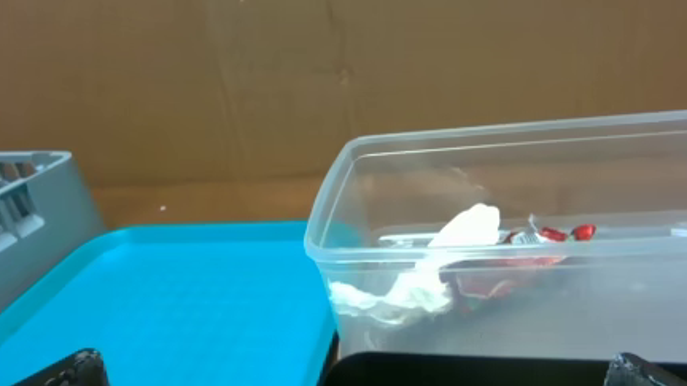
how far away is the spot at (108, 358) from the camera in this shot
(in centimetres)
Roughly 39.8 centimeters
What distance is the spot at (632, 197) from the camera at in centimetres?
Roughly 43.3 centimeters
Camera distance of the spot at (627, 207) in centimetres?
Roughly 43.7 centimeters
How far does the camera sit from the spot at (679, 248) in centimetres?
Roughly 25.0 centimeters
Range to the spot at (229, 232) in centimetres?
Roughly 53.1 centimeters
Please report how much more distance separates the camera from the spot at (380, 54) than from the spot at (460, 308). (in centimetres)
Roughly 28.6 centimeters
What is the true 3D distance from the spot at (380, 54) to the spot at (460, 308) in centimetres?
Roughly 36.3 centimeters
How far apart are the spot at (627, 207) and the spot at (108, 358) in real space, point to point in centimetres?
Roughly 44.1 centimeters
